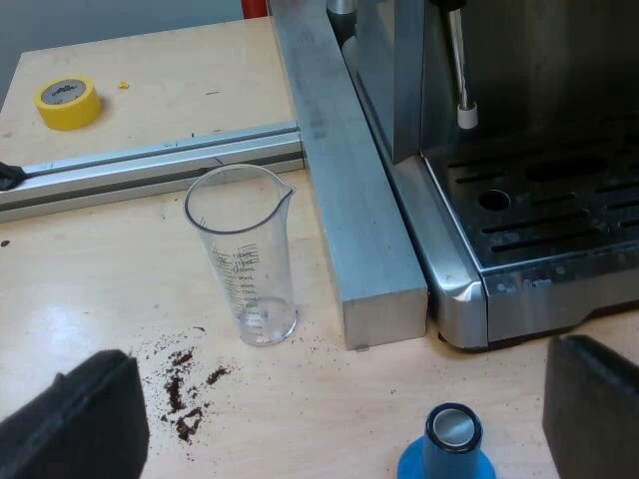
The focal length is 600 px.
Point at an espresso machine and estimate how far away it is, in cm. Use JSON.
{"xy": [469, 289], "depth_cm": 34.2}
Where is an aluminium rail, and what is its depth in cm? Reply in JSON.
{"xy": [349, 190], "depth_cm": 41.3}
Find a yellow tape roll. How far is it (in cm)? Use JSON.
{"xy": [68, 103], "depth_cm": 56.7}
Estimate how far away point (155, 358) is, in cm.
39.3
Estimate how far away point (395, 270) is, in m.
0.36
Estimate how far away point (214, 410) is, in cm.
36.4
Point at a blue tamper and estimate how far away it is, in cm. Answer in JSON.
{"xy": [444, 444], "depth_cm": 26.5}
